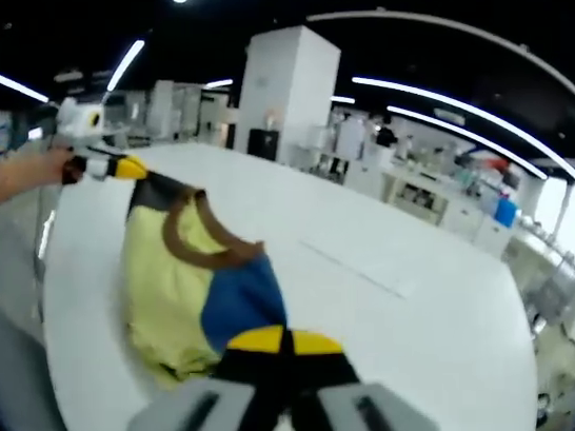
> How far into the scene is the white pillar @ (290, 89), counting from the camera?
261.6 cm
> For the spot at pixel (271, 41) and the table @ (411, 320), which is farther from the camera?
the spot at pixel (271, 41)
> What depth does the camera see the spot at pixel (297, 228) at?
59.6 cm
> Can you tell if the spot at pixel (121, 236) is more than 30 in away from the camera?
no
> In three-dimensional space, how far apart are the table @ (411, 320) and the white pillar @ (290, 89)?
296.3 cm
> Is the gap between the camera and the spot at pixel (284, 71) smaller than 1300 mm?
no
